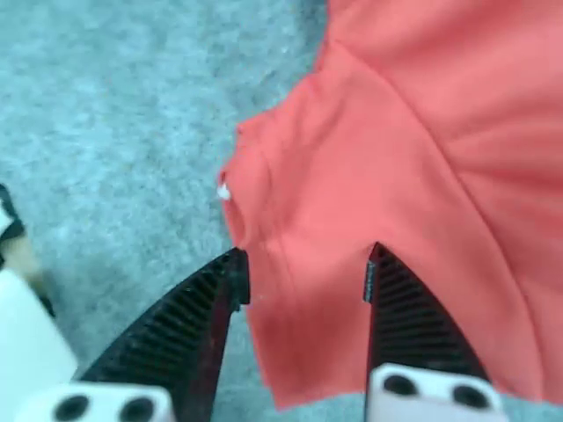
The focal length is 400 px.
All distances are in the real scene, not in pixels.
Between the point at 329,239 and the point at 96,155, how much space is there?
8.0 cm

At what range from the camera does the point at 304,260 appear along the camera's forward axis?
0.13 m

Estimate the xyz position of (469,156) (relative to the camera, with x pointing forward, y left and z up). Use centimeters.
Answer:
(11.7, -5.6, 1.5)

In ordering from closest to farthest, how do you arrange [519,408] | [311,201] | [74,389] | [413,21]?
[74,389], [413,21], [311,201], [519,408]

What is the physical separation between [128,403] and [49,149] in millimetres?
92

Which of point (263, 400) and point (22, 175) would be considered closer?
point (22, 175)

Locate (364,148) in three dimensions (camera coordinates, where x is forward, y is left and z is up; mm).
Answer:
(121, -27, 18)

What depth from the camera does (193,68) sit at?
0.11 meters

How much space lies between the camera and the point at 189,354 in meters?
0.09

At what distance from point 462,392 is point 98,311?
0.13 meters

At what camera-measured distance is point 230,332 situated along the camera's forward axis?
153 mm

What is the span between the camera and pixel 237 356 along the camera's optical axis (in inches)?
6.35

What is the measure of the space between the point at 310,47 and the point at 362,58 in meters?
0.01

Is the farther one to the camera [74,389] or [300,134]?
[300,134]

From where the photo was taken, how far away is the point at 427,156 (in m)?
0.12

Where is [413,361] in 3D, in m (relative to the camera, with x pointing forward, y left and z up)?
(0.083, -0.028, -0.032)

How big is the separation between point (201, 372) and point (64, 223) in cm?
8.3

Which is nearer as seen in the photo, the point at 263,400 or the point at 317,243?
the point at 317,243

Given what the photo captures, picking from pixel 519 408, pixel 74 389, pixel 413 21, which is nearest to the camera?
pixel 74 389

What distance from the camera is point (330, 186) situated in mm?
126

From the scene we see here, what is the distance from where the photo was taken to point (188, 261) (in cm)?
14.2

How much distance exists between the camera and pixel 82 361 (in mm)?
170
